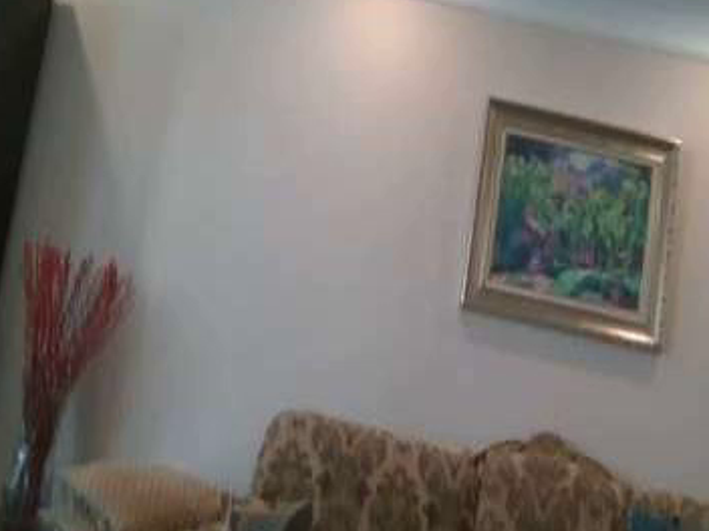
Looking through the camera, the surface at <252, 423> is about 8.5 feet away.
Seen from the camera, the surface at <13, 320> lies at a depth of 9.0 feet.
The distance from the camera to the surface at <224, 230> is 9.0 feet.
